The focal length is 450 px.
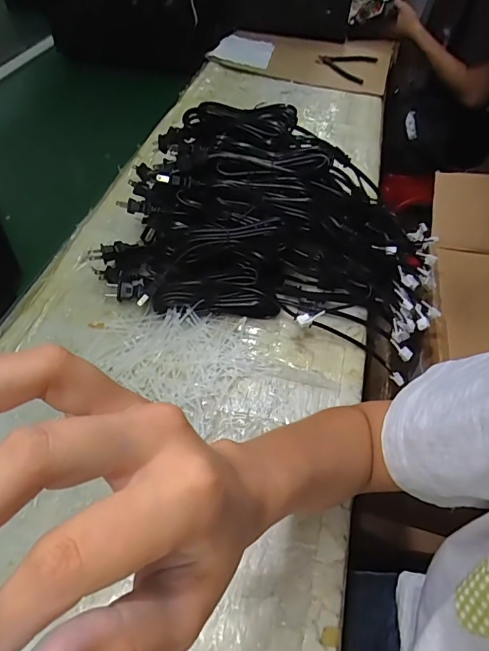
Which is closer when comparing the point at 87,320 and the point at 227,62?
the point at 87,320

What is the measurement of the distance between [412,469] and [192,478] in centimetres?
24.7

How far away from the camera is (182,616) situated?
0.143 metres

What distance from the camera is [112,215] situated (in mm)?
668

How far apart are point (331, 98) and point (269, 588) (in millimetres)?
959

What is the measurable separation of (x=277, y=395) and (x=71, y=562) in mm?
384

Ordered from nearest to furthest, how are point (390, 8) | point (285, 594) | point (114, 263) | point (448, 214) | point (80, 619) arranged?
1. point (80, 619)
2. point (285, 594)
3. point (114, 263)
4. point (448, 214)
5. point (390, 8)

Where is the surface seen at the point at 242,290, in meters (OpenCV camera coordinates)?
(-0.002, -0.042, 0.551)

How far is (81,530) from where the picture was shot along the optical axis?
123 mm

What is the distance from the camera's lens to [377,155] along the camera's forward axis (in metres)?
0.844

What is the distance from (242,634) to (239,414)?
0.193m

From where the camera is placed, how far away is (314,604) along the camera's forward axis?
367 mm

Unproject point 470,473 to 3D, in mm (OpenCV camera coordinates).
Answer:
(149, 97, 300)

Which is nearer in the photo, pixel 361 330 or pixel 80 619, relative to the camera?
pixel 80 619

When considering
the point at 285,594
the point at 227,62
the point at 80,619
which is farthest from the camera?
the point at 227,62

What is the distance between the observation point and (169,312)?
543 mm

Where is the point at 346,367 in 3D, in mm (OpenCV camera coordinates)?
(118, 49, 523)

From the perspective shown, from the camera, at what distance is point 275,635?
13.83 inches

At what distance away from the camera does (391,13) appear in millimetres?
1170

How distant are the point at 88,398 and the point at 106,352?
1.225 feet

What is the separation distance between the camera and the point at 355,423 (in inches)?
14.44

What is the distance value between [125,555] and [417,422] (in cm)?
26.5
